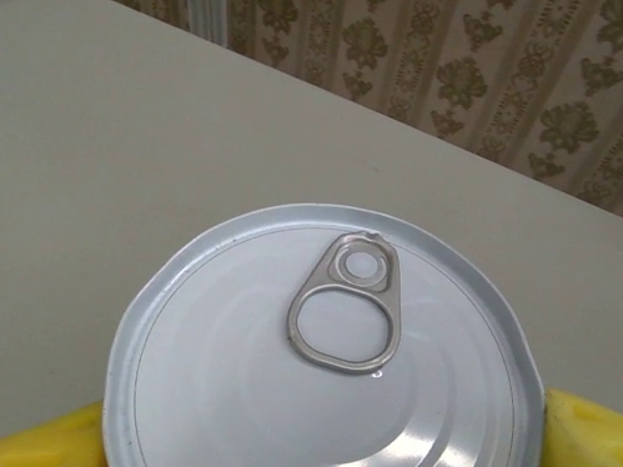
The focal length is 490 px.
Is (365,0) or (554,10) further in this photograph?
(365,0)

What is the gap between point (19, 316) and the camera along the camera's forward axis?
0.494 ft

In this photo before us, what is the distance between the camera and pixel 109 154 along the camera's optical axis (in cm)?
20.1

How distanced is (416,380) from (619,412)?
0.348ft

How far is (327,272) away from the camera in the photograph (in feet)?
0.313

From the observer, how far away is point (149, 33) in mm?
262

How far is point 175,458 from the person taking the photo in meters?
0.071

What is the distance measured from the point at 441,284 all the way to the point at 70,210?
142mm

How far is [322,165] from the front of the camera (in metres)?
0.208

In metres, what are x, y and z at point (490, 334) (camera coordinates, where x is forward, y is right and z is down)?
(0.092, 0.034, 0.019)

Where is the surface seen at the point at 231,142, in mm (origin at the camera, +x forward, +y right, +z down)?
(213, -35, -39)

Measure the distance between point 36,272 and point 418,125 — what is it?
0.610 m

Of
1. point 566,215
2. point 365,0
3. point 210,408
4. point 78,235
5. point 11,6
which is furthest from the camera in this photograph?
point 365,0

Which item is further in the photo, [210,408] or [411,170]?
[411,170]

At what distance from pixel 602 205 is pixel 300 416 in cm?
66.4

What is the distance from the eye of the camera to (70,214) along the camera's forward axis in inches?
7.03

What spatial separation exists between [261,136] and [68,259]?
95 mm

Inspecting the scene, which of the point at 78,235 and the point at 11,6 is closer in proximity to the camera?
the point at 78,235

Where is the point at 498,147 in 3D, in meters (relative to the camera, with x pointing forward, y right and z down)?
(0.647, 0.251, -0.114)

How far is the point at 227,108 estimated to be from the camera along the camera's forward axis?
0.747 ft

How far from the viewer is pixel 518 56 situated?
561 millimetres

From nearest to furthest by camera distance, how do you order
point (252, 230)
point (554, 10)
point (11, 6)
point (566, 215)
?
point (252, 230) < point (566, 215) < point (11, 6) < point (554, 10)

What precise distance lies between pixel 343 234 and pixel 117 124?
0.497 ft
